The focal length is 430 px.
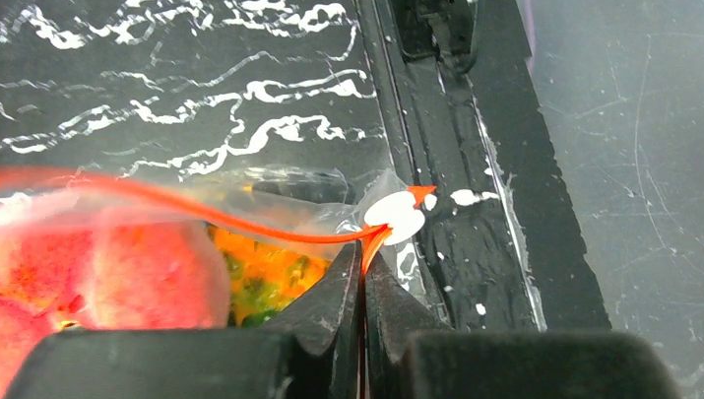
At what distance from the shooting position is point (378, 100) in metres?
0.369

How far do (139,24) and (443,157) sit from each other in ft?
0.984

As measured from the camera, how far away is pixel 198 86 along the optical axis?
37.6 cm

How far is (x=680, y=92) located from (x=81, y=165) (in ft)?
1.710

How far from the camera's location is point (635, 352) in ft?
0.103

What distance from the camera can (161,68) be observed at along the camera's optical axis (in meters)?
0.382

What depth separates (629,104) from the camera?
361 millimetres

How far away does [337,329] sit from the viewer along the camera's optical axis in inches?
3.08

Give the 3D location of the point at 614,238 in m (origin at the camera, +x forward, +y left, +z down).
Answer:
(0.331, -0.212, 0.032)

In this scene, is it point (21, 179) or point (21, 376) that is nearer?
point (21, 376)

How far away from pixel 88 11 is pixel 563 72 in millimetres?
435

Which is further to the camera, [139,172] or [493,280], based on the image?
[139,172]

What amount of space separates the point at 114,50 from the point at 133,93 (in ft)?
0.158

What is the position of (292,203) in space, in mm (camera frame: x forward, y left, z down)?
(344, 47, 3)

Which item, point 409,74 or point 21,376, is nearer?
point 21,376

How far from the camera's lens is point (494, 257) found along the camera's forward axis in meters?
0.332

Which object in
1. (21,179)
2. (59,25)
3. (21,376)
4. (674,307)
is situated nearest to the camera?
(21,376)

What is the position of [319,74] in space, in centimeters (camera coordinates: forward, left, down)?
(37.6, 2.8, -10.9)

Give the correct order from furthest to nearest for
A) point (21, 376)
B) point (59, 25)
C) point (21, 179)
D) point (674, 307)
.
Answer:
point (59, 25), point (21, 179), point (674, 307), point (21, 376)

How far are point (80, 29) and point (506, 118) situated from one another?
0.390 meters

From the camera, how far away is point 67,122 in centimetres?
37.1

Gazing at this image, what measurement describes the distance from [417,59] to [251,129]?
0.517 feet

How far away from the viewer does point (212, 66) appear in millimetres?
381
